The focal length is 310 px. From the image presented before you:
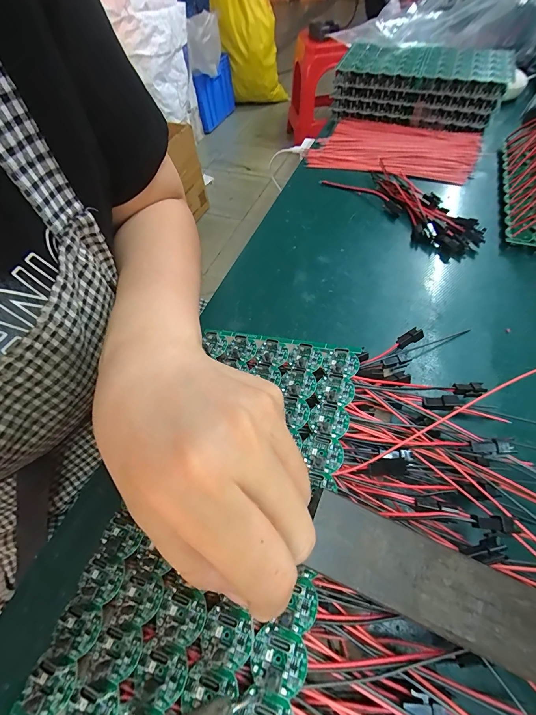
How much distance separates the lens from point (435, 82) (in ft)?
1.186

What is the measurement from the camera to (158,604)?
0.454 ft

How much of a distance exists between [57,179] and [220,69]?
2350 mm

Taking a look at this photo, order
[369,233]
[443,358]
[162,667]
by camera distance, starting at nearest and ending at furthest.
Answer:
[162,667]
[443,358]
[369,233]

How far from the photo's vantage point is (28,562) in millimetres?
271

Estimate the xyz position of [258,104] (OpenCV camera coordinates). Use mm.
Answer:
(-62, -1682, 2070)

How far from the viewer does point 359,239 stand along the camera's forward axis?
0.304m

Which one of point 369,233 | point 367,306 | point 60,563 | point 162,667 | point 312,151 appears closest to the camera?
point 162,667

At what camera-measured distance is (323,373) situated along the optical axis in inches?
7.42

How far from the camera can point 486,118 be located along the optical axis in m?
0.378

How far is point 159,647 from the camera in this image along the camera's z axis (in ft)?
0.426

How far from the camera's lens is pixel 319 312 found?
0.257 meters

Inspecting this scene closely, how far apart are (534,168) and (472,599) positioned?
39.7 centimetres

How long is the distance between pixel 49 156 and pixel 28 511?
10.61 inches

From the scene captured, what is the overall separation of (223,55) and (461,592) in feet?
8.421

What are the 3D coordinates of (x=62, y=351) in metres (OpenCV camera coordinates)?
(-0.108, -0.003, 0.163)

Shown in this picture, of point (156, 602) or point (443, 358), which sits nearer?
point (156, 602)

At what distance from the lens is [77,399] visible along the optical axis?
0.188 m

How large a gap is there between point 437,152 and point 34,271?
438 millimetres

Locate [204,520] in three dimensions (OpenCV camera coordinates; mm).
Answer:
(-18, 45, 86)

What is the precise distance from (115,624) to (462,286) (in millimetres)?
327

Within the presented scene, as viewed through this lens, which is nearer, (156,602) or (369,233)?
(156,602)
